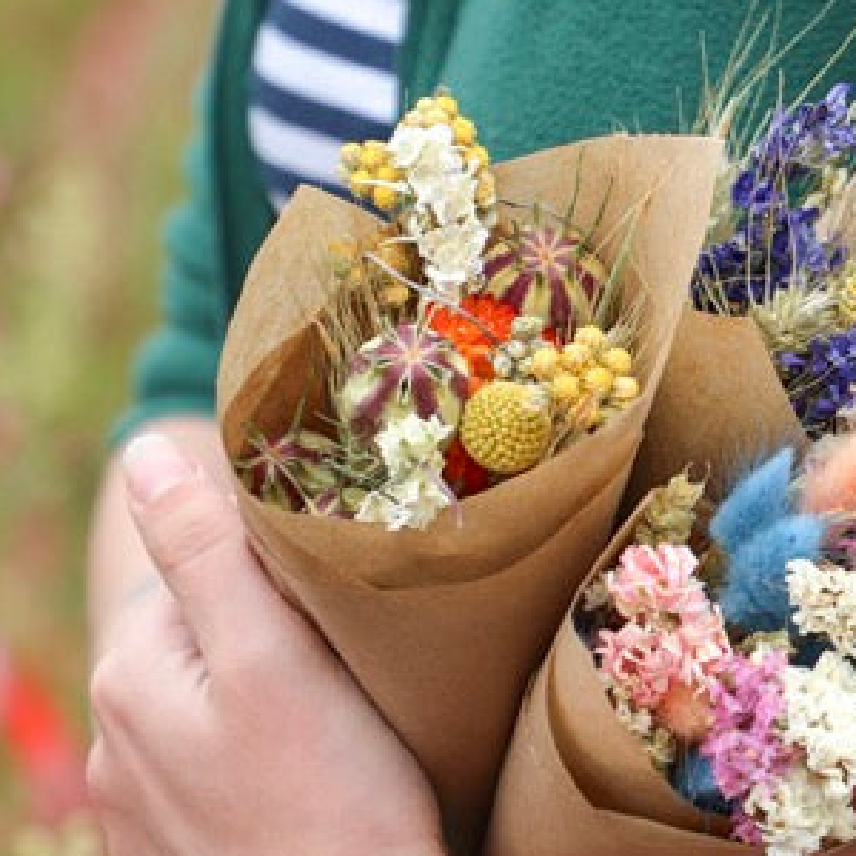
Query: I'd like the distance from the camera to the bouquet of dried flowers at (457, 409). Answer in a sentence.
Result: The bouquet of dried flowers at (457, 409) is at a depth of 0.709 m.
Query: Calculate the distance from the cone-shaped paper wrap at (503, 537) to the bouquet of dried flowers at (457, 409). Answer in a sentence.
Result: The segment joining the cone-shaped paper wrap at (503, 537) and the bouquet of dried flowers at (457, 409) has a length of 0.026 m.
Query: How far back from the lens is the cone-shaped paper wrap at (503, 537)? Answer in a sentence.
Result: From where the picture was taken, the cone-shaped paper wrap at (503, 537) is about 0.713 m away.
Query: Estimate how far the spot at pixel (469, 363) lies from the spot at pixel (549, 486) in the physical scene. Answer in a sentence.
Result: The actual distance between the spot at pixel (549, 486) and the spot at pixel (469, 363) is close to 0.033 m.
